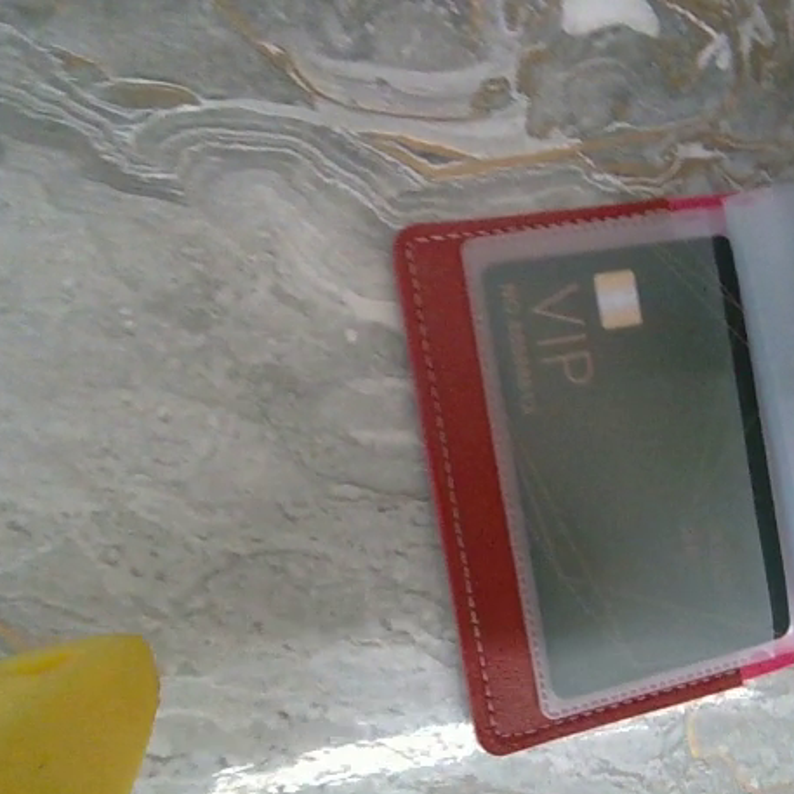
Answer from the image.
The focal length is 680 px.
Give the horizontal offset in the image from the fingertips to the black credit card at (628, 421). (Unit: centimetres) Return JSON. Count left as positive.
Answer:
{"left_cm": -2.7}
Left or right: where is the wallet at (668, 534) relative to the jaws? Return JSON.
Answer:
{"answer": "right"}
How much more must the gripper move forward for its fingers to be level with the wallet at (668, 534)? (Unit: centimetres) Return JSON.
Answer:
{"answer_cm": 4.7}
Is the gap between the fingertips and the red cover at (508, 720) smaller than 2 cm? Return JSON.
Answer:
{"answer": false}
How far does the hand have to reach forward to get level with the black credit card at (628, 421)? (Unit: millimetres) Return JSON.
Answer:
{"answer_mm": 54}
